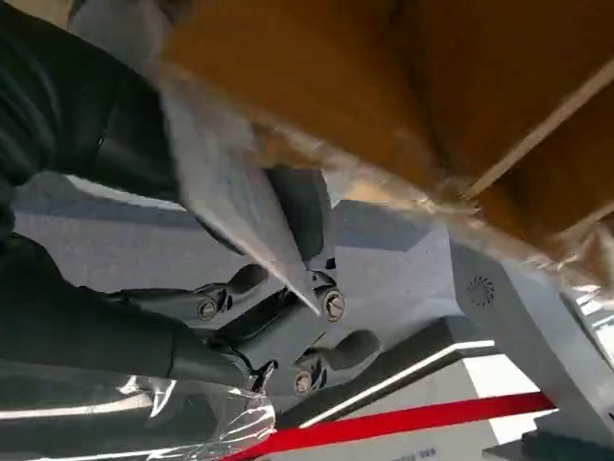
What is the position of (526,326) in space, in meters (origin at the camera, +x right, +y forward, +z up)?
(0.580, 1.093, -0.253)

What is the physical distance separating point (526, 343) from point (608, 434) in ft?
0.832

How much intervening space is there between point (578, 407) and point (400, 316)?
1901 millimetres

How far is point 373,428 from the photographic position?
2.565 feet

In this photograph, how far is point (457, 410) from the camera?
2.931 feet

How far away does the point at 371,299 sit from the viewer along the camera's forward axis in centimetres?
246.4

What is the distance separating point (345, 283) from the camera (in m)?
2.195

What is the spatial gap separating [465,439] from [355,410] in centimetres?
106.4

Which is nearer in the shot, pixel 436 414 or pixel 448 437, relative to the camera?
pixel 436 414

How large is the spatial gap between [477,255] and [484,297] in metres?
0.125

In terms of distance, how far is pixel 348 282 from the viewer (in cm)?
219.9

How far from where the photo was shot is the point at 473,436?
2748 mm

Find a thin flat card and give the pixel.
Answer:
(233, 206)

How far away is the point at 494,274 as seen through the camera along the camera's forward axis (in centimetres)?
119.5

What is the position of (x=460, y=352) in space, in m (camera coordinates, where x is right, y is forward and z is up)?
(1.119, 3.028, -0.897)

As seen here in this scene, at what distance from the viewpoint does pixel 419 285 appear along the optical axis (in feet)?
8.108
